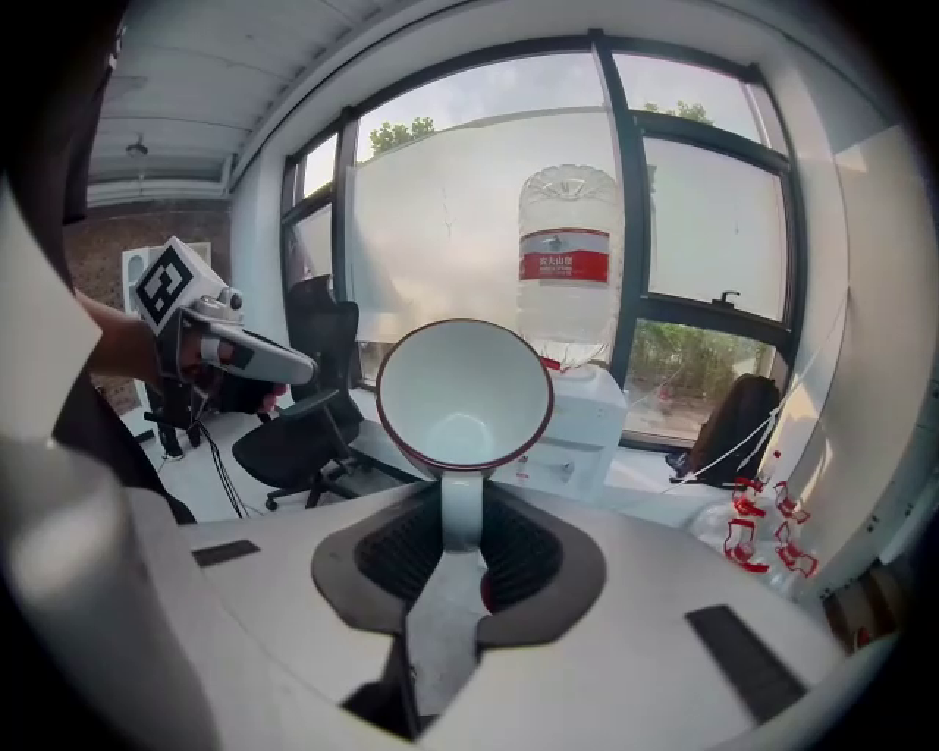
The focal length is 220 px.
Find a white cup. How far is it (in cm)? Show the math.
Location: (464, 399)
Endpoints: (408, 458), (551, 385)
Size in pixels = sqrt((551 - 408)^2 + (458 - 385)^2) = 161 px
True size: about 7.5 cm
Distance = focal length * true size / size in pixels = 220 * 7.5 / 161 = 10.2 cm
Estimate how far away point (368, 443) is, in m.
1.29
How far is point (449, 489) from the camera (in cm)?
9.1
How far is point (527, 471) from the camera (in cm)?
56.3
